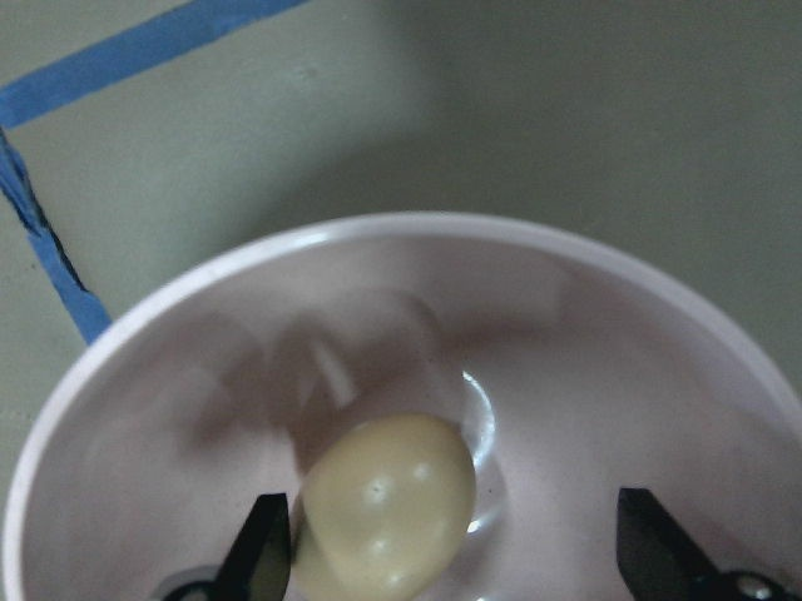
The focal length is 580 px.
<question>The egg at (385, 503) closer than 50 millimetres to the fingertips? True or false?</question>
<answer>true</answer>
